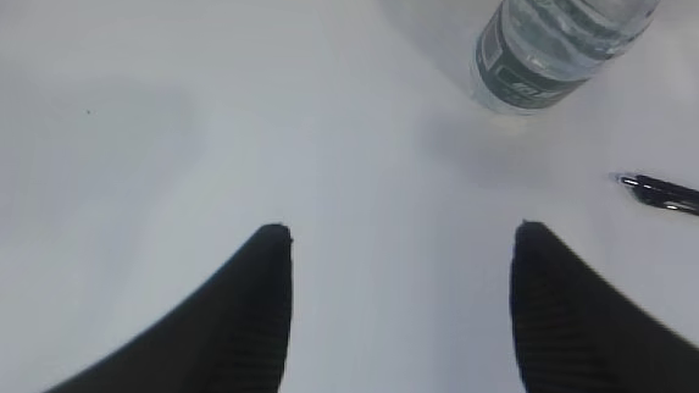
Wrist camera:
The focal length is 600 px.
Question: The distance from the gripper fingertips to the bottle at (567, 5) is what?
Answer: 15.5 cm

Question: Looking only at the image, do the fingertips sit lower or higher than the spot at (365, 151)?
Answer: lower

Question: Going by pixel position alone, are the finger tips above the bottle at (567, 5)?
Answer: no

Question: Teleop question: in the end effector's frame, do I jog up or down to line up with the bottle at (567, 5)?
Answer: up

